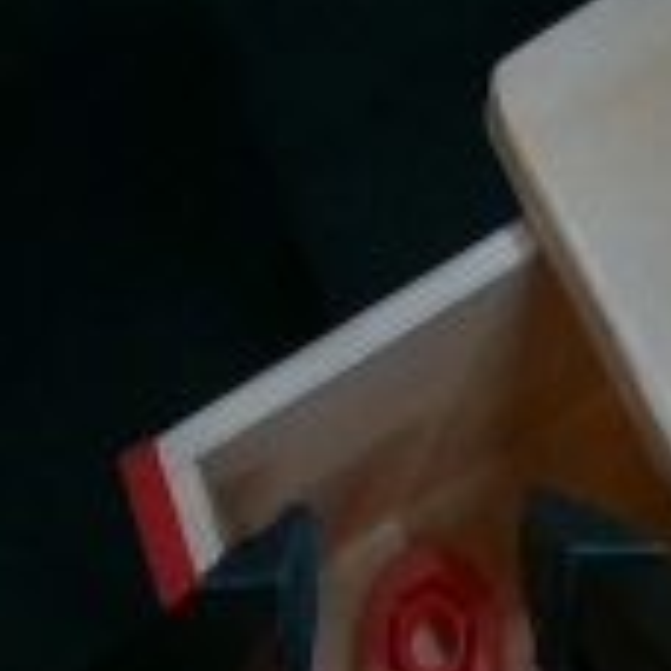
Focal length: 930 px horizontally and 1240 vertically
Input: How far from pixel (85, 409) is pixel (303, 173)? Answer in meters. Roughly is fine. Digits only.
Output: 0.09
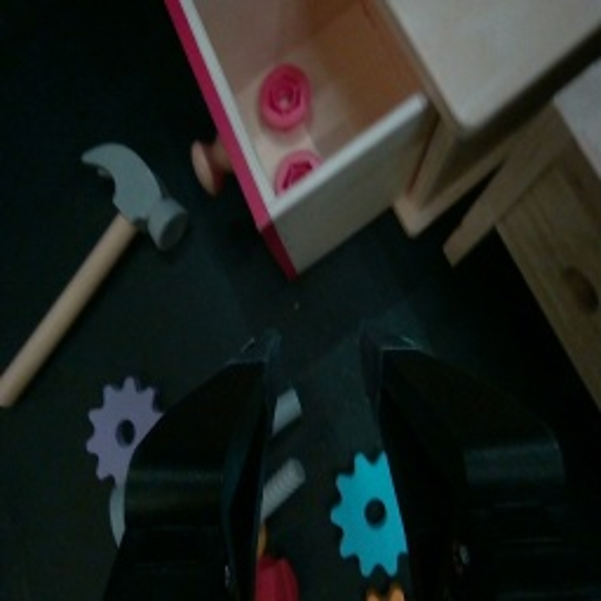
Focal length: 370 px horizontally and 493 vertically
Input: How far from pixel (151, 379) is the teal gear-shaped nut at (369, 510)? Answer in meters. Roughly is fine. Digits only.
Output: 0.16
